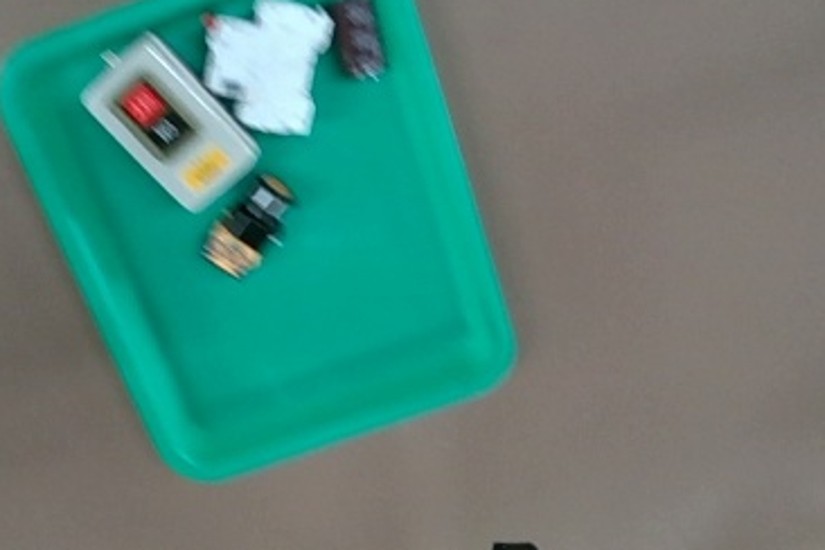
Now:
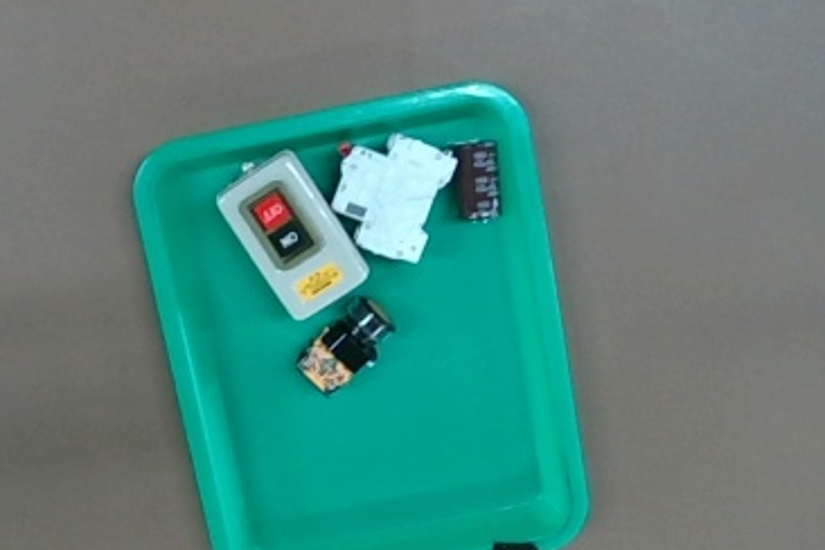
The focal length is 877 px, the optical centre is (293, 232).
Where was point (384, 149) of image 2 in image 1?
[252, 17]
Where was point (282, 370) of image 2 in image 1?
[189, 258]
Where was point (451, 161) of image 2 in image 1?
[325, 19]
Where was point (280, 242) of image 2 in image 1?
[157, 134]
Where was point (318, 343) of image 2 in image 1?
[219, 227]
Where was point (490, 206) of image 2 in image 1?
[374, 61]
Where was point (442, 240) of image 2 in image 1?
[331, 101]
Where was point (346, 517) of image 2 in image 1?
[279, 388]
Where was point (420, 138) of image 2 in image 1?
out of view
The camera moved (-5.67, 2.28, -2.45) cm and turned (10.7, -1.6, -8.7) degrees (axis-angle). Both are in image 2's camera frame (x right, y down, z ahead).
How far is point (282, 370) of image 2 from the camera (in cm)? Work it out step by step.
Match in image 1: (189, 258)
Lens distortion: small
Corrected for the turn = (189, 258) rotated by (-10.7, 1.6, 8.7) degrees = (196, 409)
Shift in x = 196 - 282 = -86 px
Pixels from centre = 196 - 293 = -97 px
Depth = (focal length * move right - pixels from centre * move ahead) / shift = (877 * (-5.67) - (-97) * (-2.45)) / (-86) = (-4972.59 - 237.65) / (-86) = -5210.24 / (-86) = 60.6 cm
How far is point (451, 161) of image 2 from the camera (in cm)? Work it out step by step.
Match in image 1: (325, 19)
Lens distortion: small
Corrected for the turn = (325, 19) rotated by (-10.7, 1.6, 8.7) degrees = (367, 195)
Shift in x = 367 - 451 = -84 px
Pixels from centre = 367 - 293 = 74 px
Depth = (focal length * move right - pixels from centre * move ahead) / shift = (877 * (-5.67) - 74 * (-2.45)) / (-84) = (-4972.59 - (-181.3)) / (-84) = -4791.29 / (-84) = 57.0 cm
